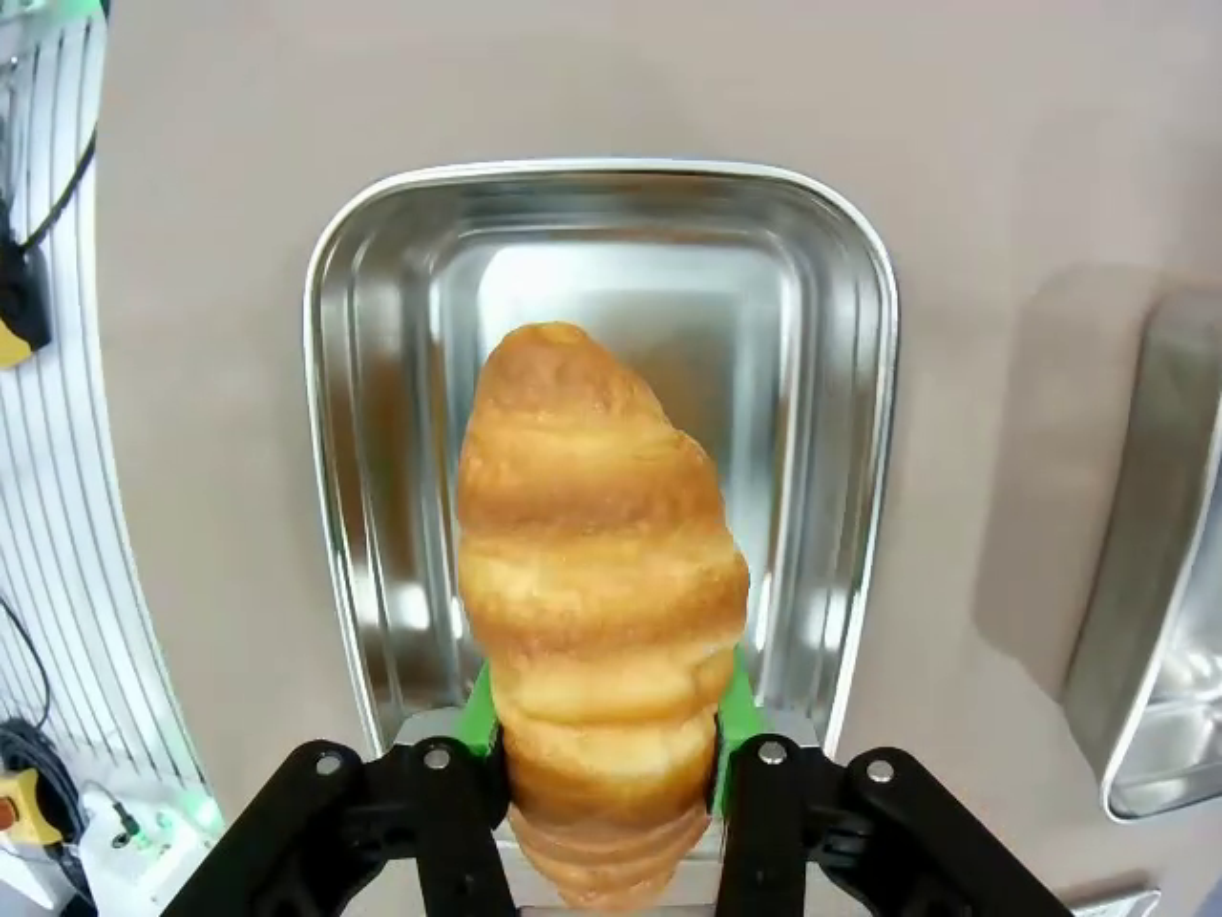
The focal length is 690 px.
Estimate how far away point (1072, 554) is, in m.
0.199
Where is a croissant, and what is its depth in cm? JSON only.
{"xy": [594, 574], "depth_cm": 10.0}
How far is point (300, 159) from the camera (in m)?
0.184
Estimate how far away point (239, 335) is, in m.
0.203
